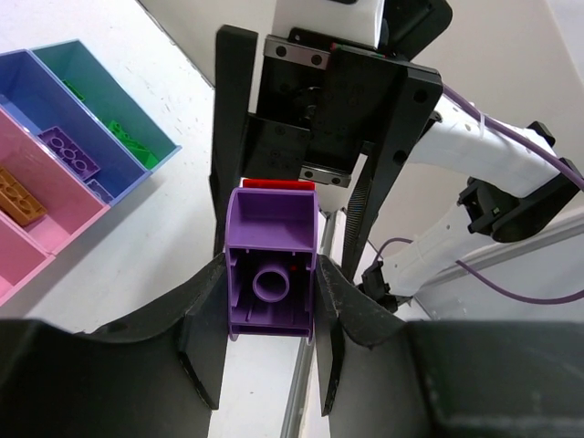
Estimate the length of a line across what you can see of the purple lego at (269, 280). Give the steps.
Physical size ~ 5.5 cm
Edge pixels: (268, 334), (272, 189)
Size in the image = sqrt((272 - 268)**2 + (334 - 189)**2) = 145 px
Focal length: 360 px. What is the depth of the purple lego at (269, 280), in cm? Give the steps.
Depth = focal length * physical size / size in the image = 360 * 5.5 / 145 = 13.7 cm
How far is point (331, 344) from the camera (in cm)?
8.6
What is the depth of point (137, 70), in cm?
58.1
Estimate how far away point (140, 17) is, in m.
0.655
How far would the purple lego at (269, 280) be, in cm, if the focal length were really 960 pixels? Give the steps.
Depth = focal length * physical size / size in the image = 960 * 5.5 / 145 = 36.4 cm
